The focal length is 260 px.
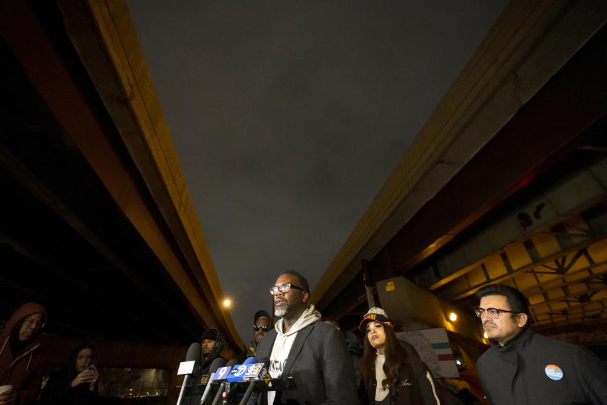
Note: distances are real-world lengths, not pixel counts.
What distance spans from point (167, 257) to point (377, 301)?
29.6 ft

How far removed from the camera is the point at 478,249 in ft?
29.1

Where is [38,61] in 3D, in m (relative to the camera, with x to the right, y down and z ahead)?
(-3.26, -1.73, 3.25)

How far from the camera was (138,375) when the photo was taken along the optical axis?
20.5 m

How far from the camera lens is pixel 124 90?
412 cm

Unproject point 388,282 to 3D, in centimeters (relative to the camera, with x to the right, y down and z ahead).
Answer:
(334, 314, 1039)

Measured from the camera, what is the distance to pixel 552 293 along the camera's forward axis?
13.8 m

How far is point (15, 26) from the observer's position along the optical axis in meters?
2.95

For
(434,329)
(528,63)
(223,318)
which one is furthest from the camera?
(223,318)

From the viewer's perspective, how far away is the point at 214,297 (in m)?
14.1

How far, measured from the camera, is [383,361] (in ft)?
12.7

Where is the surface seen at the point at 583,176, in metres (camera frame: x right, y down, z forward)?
(6.25, -0.59, 5.89)

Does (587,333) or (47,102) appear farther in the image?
(587,333)

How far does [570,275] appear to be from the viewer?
10.4m

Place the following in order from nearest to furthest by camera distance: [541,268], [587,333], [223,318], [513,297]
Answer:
[513,297], [541,268], [223,318], [587,333]

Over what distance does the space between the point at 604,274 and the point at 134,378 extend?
29430 mm

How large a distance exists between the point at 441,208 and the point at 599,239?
13.1 feet

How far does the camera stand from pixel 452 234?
7.92 meters

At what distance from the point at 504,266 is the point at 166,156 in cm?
1167

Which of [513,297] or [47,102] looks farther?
[47,102]

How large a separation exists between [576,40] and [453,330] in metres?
11.3

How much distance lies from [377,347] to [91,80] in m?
5.94

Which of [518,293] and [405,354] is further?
[405,354]
